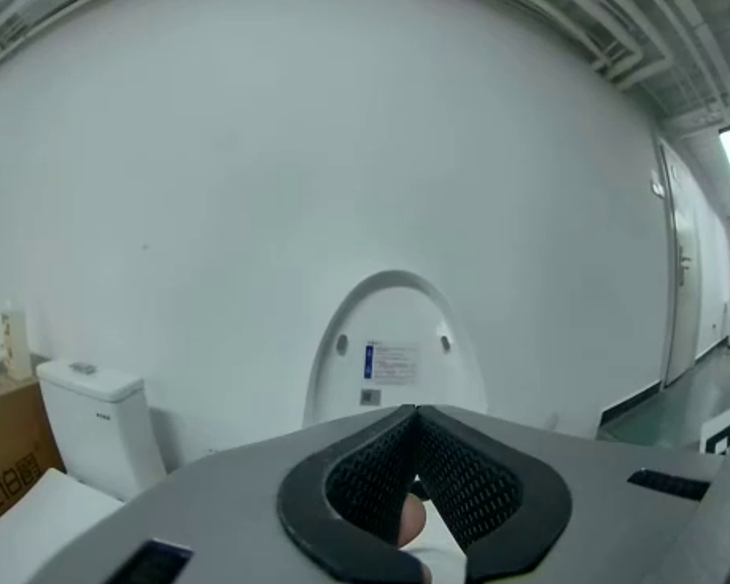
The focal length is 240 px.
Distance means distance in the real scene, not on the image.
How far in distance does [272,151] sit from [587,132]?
4.637 ft

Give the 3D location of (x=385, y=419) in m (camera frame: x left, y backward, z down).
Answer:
(-0.008, -0.096, 0.054)

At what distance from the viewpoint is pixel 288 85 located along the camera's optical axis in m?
0.617

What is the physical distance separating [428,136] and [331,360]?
28.22 inches

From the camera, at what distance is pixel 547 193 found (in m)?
0.716

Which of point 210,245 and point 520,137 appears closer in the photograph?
point 210,245

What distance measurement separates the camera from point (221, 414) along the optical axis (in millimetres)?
619

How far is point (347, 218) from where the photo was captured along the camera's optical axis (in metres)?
0.644

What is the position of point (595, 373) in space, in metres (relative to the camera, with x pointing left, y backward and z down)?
(-1.028, -0.763, 0.386)

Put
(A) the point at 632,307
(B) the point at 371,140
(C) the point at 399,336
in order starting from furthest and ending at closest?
(A) the point at 632,307 → (B) the point at 371,140 → (C) the point at 399,336

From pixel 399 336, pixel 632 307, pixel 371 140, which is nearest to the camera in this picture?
pixel 399 336

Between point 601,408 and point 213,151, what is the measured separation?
6.229 ft

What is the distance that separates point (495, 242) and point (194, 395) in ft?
3.349

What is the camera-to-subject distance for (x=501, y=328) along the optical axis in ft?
2.289

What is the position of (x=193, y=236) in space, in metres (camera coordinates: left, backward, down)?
(0.479, -0.607, -0.149)

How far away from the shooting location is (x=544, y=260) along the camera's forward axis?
28.18 inches

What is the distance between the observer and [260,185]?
62.1 centimetres

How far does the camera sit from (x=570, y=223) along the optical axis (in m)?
0.730

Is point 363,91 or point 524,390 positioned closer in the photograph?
point 363,91

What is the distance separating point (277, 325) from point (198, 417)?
0.384m

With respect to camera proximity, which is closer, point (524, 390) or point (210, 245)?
point (210, 245)

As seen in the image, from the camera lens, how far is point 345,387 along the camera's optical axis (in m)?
0.542

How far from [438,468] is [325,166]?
711 millimetres
